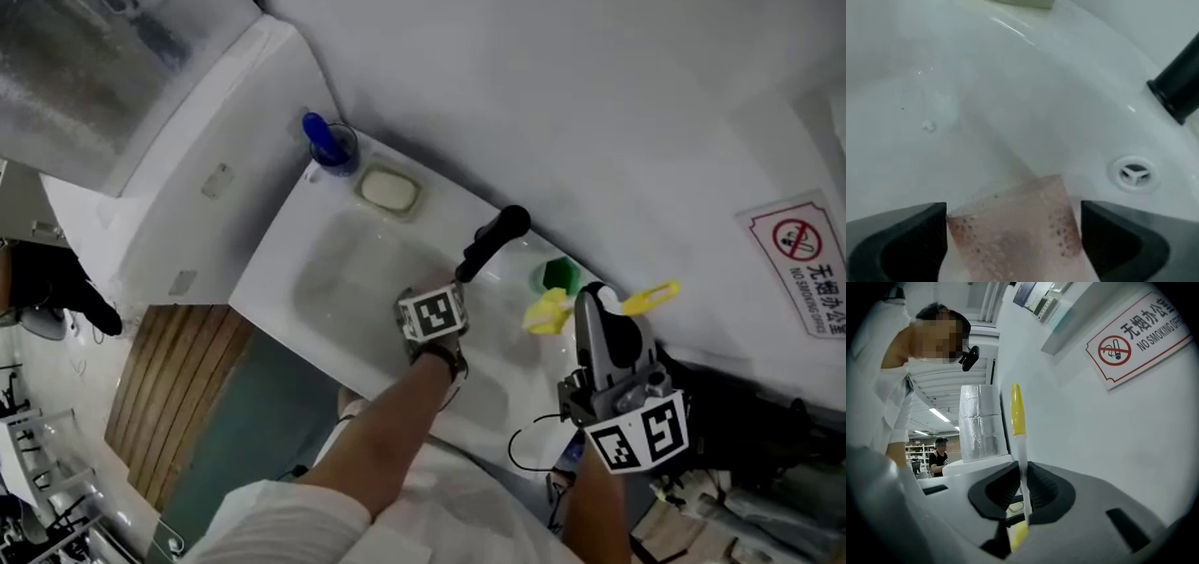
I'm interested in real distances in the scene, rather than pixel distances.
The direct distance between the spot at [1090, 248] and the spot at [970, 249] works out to 0.073 metres.
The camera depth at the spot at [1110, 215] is 0.077 metres.
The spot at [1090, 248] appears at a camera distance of 0.091 metres.
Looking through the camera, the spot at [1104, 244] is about 0.077 metres away.
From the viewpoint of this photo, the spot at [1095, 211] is 0.087 metres away.
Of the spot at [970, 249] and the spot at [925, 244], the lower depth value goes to the spot at [925, 244].
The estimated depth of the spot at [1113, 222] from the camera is 0.070 metres.
